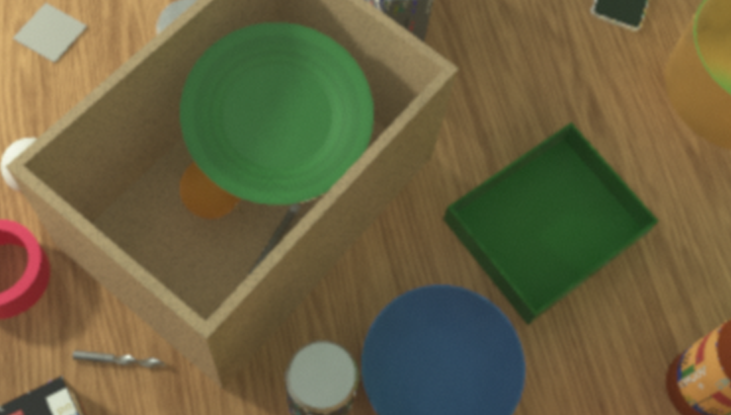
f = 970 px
Please report the distance between the lens and the tile at (x=50, y=32).
Answer:
Maybe 1.250 meters.
Along the viewing direction, how far away is the can at (x=321, y=384)?
Answer:
It's 0.996 meters away.
How far away does point (x=91, y=297) sit from the point where this was shot?
Answer:
Point (x=91, y=297) sits about 1.128 meters away.
